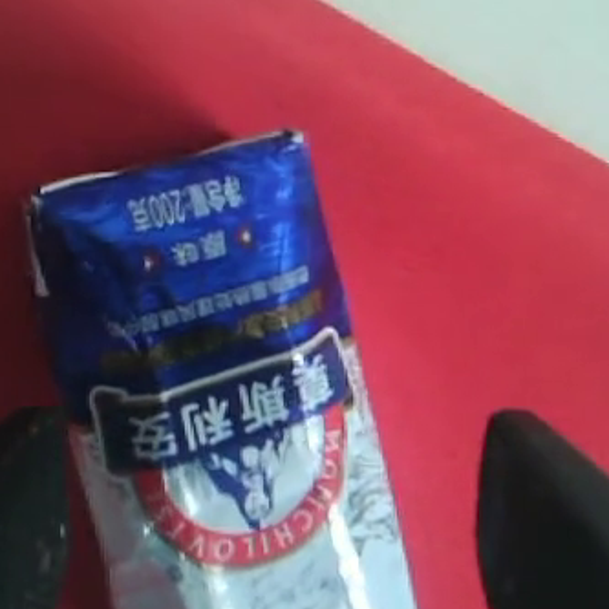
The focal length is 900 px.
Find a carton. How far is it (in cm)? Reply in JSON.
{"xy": [222, 372], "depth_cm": 13.8}
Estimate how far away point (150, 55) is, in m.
0.177
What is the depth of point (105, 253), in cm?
13.5
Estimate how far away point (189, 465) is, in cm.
13.7
